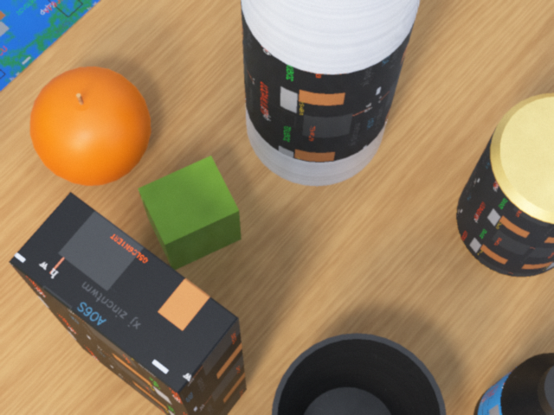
Q1. Give me the depth of the block near (191, 213). (in meters) Number only.
A1. 0.574

Q2. Tell me: the box near (134, 312) or the spot at (345, 153), which is nearer the camera?
A2. box near (134, 312)

Q3. Relative to the camera, is the spot at (154, 96) nearer than the spot at (537, 244)? Reply YES or NO.
A3. NO.

Q4. How far are the box near (134, 312) and the block near (191, 213) from each other? (in meters) Number only.
A4. 0.160

Q5. Depth to the spot at (128, 163), please. (in meters) Number only.
A5. 0.601

Q6. does the spot at (553, 233) sit further than 0.3 meters away from the lens
Reply YES or NO.
A6. YES.

